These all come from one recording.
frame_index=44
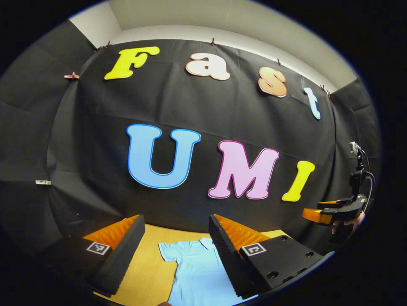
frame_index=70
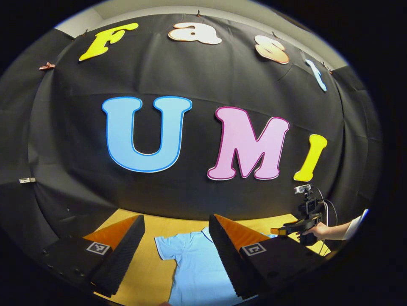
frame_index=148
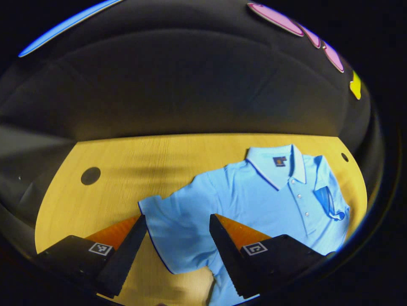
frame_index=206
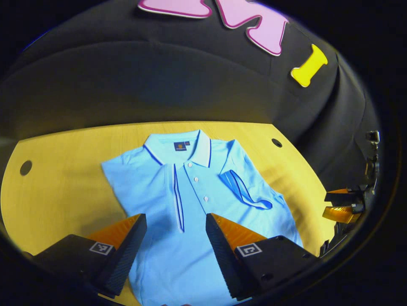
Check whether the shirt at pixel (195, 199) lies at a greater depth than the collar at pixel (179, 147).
no
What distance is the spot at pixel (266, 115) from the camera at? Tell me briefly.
I'd estimate 0.532 m.
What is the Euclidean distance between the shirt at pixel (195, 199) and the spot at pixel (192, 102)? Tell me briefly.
It comes to 0.261 m.
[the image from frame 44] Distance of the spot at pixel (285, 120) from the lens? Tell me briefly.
It's roughly 0.671 m from the lens.
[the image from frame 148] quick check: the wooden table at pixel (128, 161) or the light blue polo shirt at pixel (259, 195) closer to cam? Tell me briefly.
The closer one is the light blue polo shirt.
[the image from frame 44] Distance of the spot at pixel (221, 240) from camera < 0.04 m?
no
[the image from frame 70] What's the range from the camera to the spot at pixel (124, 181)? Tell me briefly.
About 0.495 m.
